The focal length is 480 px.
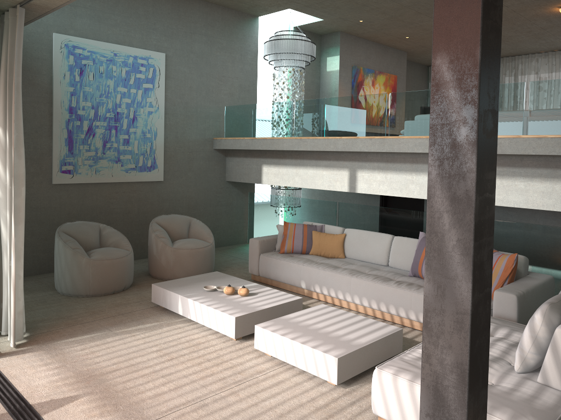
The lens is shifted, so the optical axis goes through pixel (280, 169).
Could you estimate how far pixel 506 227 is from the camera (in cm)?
580

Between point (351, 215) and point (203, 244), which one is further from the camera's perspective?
point (351, 215)

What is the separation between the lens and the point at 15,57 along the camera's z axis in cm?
407

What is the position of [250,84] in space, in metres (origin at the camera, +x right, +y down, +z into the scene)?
(-0.57, -1.60, 9.09)

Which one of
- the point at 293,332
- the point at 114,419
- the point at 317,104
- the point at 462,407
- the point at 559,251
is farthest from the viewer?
the point at 317,104

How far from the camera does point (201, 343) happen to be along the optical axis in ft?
14.3

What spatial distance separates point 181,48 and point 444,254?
7.44 metres

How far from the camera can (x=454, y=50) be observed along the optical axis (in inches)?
46.0

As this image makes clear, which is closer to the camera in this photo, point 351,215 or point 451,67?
point 451,67

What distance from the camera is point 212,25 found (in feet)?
27.6

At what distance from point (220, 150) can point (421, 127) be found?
3917 mm

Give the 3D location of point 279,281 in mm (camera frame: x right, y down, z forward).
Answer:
(-10, 1414, 6104)

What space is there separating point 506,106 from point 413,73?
27.4ft

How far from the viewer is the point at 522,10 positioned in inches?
331

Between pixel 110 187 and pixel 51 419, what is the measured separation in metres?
4.48

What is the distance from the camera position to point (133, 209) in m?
7.51

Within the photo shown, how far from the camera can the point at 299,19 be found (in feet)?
31.9

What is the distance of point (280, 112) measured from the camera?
764 centimetres

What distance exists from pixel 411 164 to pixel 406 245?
106 centimetres

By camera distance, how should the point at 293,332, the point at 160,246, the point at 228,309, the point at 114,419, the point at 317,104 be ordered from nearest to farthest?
the point at 114,419
the point at 293,332
the point at 228,309
the point at 160,246
the point at 317,104

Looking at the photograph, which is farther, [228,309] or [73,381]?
[228,309]

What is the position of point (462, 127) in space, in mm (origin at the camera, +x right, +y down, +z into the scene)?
(435, -100, 1157)

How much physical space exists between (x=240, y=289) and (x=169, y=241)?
1911 mm
